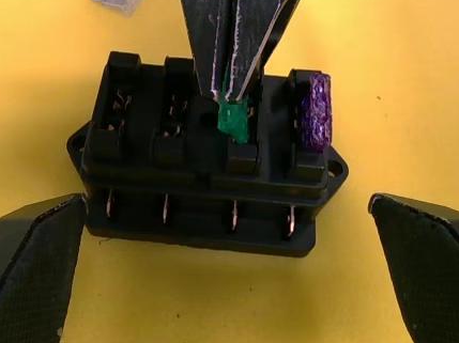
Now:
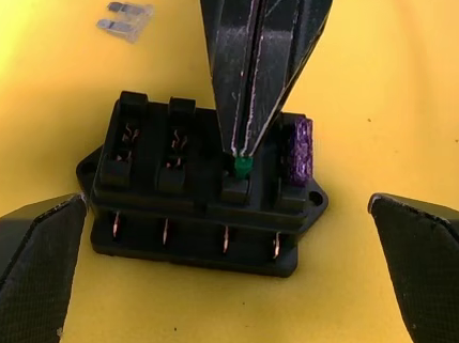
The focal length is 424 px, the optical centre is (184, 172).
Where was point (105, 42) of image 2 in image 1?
[99, 15]
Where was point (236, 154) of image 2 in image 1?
moved
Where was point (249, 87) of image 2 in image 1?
moved
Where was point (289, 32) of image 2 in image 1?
moved
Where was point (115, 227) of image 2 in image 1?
[108, 205]
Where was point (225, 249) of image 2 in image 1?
[233, 226]
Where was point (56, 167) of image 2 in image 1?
[47, 145]
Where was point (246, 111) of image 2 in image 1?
moved
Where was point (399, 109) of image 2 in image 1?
[409, 87]
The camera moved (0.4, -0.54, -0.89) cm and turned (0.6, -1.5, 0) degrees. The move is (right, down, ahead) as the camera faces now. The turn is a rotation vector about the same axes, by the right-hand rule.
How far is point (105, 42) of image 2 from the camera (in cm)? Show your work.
Match in image 1: (99, 15)
Lens distortion: small
Without the rotation = (99, 15) rotated by (-0.6, 1.5, 0) degrees = (111, 21)
Shift in y = 21 − 42 = -21 px
Pixels from centre = 21 − 172 = -151 px
Depth = (focal length × move down − pixels from centre × move ahead) ÷ shift = (424 × (-0.54) − (-151) × (-0.89)) ÷ (-21) = (-228.96 − 134.39) ÷ (-21) = -363.35 ÷ (-21) = 17.3 cm
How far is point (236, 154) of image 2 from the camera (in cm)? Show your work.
Match in image 1: it moved, so can't triangulate
Depth ≈ 11.0 cm
